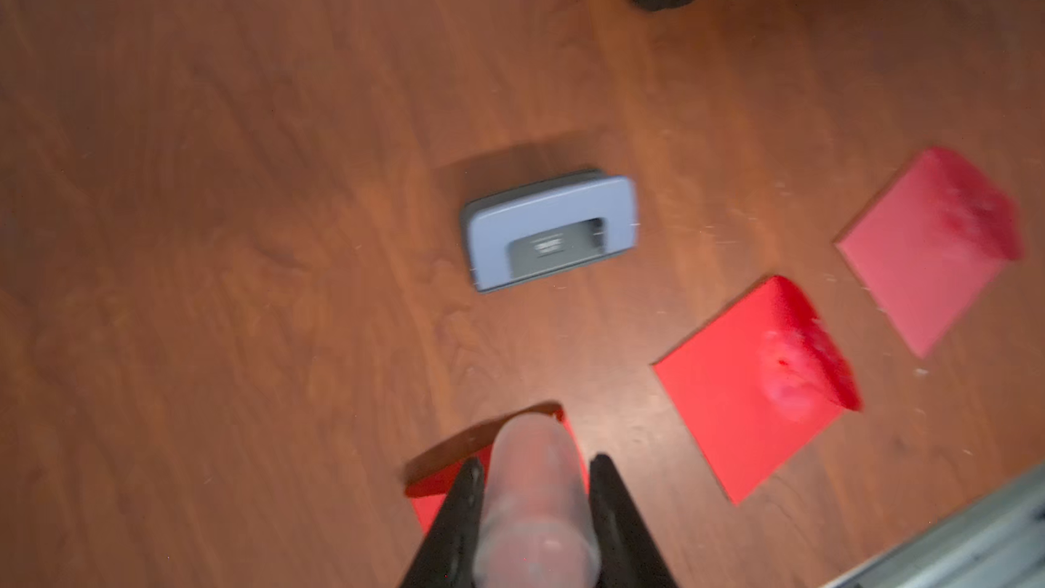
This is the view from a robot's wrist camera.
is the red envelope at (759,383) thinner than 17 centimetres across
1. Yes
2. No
1
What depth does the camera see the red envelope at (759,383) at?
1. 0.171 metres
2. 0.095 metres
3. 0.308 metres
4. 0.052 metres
3
